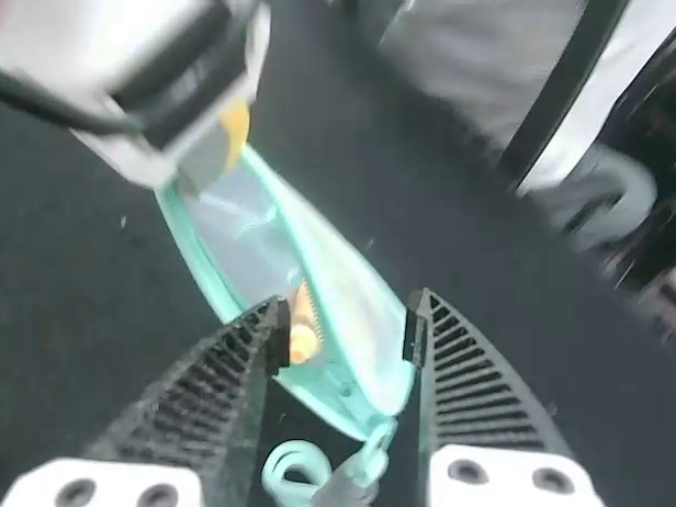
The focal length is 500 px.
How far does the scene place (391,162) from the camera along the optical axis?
460mm

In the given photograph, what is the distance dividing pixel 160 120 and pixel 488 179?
0.429 m

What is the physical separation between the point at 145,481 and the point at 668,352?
1.573 feet

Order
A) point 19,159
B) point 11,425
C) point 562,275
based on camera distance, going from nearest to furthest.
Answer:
point 11,425, point 19,159, point 562,275

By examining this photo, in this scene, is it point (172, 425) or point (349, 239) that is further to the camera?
point (349, 239)

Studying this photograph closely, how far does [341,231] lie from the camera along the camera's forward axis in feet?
1.292

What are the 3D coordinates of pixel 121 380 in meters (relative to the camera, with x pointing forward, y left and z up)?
(0.279, 0.121, -0.071)

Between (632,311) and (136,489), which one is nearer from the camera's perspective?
(136,489)

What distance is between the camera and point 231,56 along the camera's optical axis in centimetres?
11.6

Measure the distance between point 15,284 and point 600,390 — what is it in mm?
409

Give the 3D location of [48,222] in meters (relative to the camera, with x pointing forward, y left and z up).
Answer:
(0.316, 0.184, 0.020)

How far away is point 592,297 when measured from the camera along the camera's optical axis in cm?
44.3

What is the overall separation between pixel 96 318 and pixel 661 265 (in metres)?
1.247

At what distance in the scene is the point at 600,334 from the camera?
1.380ft

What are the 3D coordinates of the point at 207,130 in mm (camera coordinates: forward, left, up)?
(130, 34, 32)

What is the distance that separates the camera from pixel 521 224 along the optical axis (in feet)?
1.540

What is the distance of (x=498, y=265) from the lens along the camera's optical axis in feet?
1.407

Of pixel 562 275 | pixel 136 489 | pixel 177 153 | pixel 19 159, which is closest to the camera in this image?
pixel 136 489

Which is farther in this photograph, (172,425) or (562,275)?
(562,275)

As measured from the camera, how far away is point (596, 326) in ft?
1.390

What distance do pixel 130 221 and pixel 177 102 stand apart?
0.248 metres

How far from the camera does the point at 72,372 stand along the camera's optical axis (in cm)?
27.2

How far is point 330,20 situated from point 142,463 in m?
0.581
